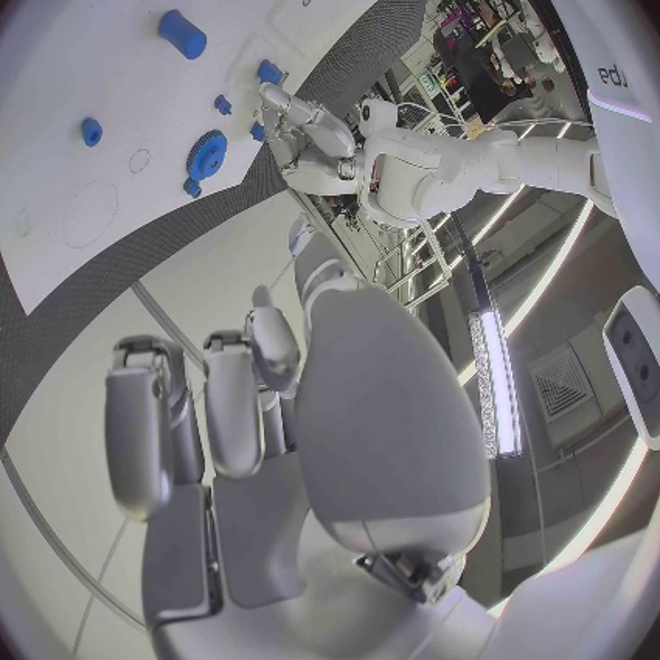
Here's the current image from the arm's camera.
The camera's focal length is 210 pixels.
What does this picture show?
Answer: A wide-angle wrist camera view shows a grey robotic hand in the foreground, with another white robot arm and hand near a white surface holding several blue parts.
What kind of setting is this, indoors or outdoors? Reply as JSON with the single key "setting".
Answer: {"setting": "indoors"}
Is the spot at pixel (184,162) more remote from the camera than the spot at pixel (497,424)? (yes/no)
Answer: no
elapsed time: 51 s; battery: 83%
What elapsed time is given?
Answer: 51 s
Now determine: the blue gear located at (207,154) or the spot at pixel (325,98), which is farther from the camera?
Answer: The more distant is the spot at pixel (325,98).
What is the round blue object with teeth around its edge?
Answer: It is a gear.
